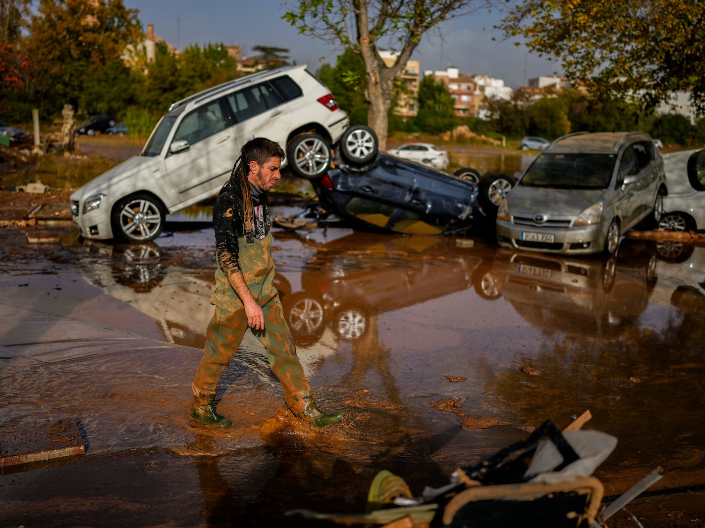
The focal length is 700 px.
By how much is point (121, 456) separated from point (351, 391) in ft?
6.10

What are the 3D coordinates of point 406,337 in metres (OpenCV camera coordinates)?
(0.53, 0.73, 6.90)

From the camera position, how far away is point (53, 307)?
7337mm

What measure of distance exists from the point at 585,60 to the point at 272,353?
52.6 ft

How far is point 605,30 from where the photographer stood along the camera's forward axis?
1683cm

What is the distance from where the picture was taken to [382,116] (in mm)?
17325

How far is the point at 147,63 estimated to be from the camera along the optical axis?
5324 centimetres

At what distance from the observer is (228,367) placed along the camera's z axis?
5.80m

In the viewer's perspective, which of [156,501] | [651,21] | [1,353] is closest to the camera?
[156,501]

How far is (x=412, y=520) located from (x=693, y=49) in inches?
656

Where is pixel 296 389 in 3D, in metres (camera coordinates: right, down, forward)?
(-0.36, 0.80, 4.43)

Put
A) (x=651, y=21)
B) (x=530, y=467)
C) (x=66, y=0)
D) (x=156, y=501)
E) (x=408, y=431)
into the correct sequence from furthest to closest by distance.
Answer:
(x=66, y=0) > (x=651, y=21) > (x=408, y=431) > (x=156, y=501) > (x=530, y=467)

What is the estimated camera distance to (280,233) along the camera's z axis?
1304cm

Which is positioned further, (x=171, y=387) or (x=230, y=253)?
(x=171, y=387)

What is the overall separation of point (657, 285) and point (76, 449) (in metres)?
7.97

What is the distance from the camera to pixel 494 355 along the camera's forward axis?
642cm

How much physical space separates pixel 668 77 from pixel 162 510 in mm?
18077

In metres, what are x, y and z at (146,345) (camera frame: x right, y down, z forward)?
(-1.83, 0.73, 6.16)

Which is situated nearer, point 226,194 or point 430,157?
point 226,194

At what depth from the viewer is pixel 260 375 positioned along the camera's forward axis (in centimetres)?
559

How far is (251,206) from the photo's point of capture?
4218 mm

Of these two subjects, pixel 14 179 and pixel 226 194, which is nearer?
pixel 226 194

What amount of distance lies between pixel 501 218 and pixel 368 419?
7.44 metres
